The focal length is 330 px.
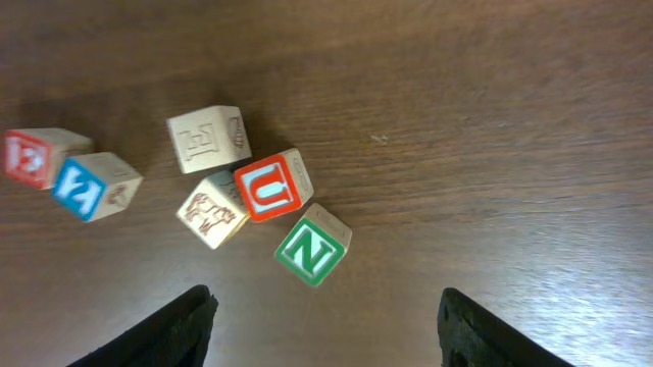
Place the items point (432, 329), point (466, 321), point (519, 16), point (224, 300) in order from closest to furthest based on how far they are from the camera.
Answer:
point (466, 321)
point (519, 16)
point (432, 329)
point (224, 300)

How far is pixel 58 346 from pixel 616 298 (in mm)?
392

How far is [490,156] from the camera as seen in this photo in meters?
0.18

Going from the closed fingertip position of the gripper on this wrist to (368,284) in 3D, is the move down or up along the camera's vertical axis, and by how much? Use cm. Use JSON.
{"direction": "down", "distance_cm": 2.9}

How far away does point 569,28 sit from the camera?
163 millimetres

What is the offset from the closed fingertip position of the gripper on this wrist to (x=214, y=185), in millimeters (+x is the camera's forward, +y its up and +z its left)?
(86, 34, 59)

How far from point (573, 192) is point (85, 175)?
0.900 feet

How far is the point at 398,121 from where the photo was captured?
186 mm

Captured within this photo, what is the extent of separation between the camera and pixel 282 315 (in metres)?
0.22

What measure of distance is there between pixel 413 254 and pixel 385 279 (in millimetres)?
24

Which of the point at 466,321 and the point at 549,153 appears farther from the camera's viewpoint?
the point at 549,153

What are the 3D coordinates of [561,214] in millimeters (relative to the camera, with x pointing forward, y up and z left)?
(180, -18, -130)

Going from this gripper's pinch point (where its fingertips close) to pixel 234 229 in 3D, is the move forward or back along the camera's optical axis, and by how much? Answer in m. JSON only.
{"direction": "forward", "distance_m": 0.090}

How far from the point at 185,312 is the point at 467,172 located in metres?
0.16

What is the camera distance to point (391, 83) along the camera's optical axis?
18.3cm

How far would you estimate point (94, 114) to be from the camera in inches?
8.64

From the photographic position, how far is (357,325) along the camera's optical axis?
21.4cm

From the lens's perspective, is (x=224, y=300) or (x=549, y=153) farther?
(x=224, y=300)

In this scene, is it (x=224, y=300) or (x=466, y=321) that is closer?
(x=466, y=321)

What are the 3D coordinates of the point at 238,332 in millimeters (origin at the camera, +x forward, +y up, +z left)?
(231, -106, 60)

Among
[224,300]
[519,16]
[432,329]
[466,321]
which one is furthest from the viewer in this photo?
[224,300]

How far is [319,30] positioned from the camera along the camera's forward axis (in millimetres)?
184

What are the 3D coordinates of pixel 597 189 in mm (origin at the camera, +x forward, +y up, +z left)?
(174, -3, -146)

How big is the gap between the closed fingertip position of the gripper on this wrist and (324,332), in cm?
14.0

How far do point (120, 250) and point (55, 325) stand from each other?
0.321 ft

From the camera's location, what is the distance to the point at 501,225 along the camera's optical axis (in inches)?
7.34

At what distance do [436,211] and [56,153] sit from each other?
0.23 m
